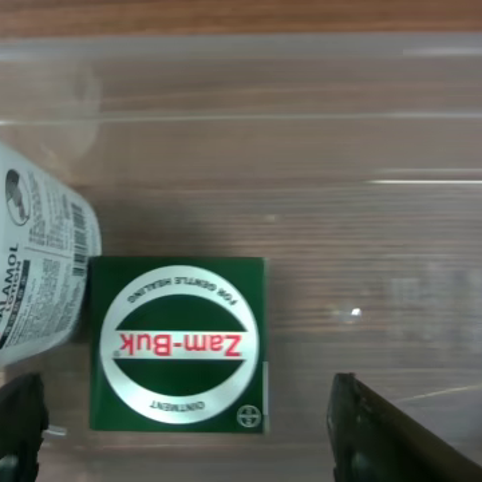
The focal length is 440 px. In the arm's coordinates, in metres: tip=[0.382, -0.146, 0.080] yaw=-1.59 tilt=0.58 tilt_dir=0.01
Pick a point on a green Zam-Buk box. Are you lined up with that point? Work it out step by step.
Green Zam-Buk box: pixel (178, 307)
Where the gripper would land: (189, 358)
Gap right in the image ≈ -0.003 m
Gap up in the image ≈ 0.018 m
Image right, in the arm's axes = (cos(yaw), sin(yaw)) = (cos(-1.59), sin(-1.59)) = (-0.019, -1.000)
Image up, in the arm's axes = (-sin(yaw), cos(yaw)) = (1.000, -0.019)
Move = gap right × image right + gap up × image up = -0.003 × (-0.019, -1.000) + 0.018 × (1.000, -0.019) = (0.018, 0.003) m
Target = tip + move = (0.382, -0.146) + (0.018, 0.003) = (0.400, -0.143) m
Distance to move = √(0.018² + 0.003²) = 0.018 m
Lined up (within 0.02 m)? 0.018 < 0.02, so yes
